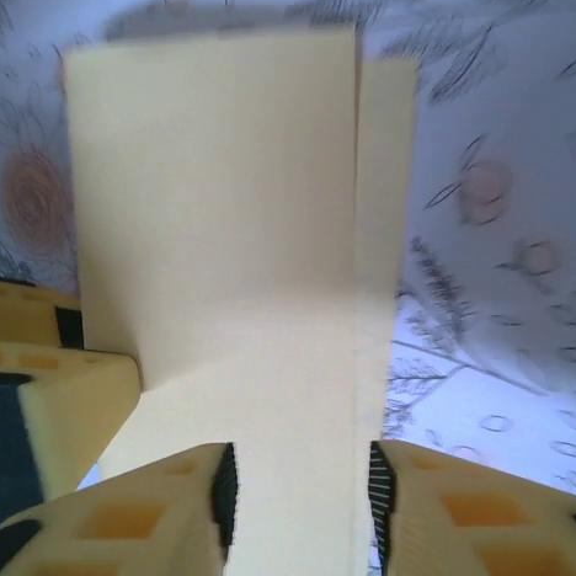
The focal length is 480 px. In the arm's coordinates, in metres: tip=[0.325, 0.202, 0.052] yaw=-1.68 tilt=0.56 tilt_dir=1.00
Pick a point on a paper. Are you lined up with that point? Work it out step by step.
Paper: pixel (213, 145)
Going straight down, the gripper lands at: (377, 384)
Error right in the picture ≈ -0.044 m
Error up in the picture ≈ 0.064 m
Picture right, in the arm's axes = (cos(yaw), sin(yaw)) = (cos(-1.68), sin(-1.68)) = (-0.109, -0.994)
Picture up, in the arm's axes = (-sin(yaw), cos(yaw)) = (0.994, -0.109)
Move = error right * picture right + error up * picture up = -0.044 * (-0.109, -0.994) + 0.064 * (0.994, -0.109) = (0.068, 0.037) m
New position = tip + move = (0.325, 0.202) + (0.068, 0.037) = (0.393, 0.239) m
Distance to move = sqrt(0.068^2 + 0.037^2) = 0.077 m
Lined up (within 0.02 m)? 0.077 >= 0.02, so no
